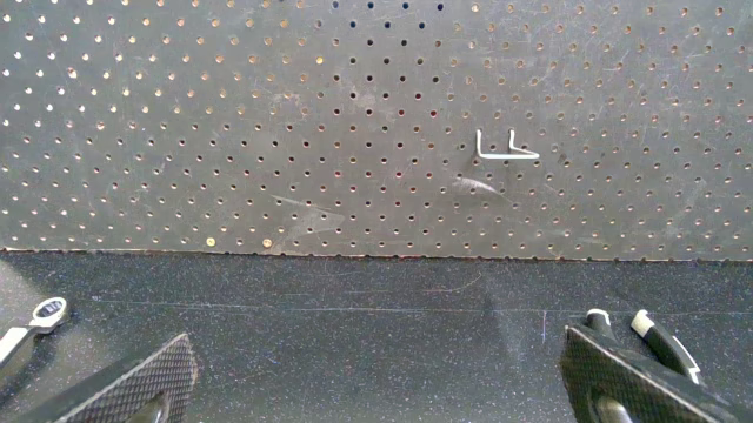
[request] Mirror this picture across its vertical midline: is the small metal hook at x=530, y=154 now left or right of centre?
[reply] left
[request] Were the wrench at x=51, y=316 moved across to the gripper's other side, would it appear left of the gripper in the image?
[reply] no
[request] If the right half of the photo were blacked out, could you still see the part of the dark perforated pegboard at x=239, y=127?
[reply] yes
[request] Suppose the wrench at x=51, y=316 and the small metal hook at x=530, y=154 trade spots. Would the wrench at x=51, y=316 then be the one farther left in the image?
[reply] no
